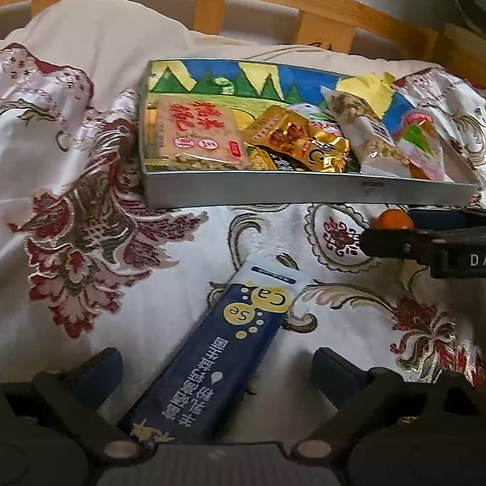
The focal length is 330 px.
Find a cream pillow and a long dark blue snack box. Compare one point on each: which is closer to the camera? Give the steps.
Cream pillow: pixel (109, 31), depth ≈ 32.9 cm
Long dark blue snack box: pixel (215, 360), depth ≈ 15.2 cm
Comparison: 15.2 < 32.9
Answer: long dark blue snack box
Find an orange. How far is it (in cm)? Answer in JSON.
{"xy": [393, 220], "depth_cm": 23.8}
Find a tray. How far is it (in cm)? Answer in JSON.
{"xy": [304, 194], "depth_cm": 25.3}
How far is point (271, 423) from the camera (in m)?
0.14
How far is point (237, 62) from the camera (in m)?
0.38
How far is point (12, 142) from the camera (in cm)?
19.2
